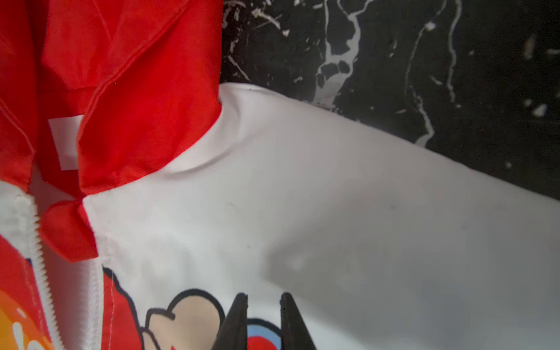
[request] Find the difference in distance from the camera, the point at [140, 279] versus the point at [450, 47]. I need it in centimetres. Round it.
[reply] 2 cm
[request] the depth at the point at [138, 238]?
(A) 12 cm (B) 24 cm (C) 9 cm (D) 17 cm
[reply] A
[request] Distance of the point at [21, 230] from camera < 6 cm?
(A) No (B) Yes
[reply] A
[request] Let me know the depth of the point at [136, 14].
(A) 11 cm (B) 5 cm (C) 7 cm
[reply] A
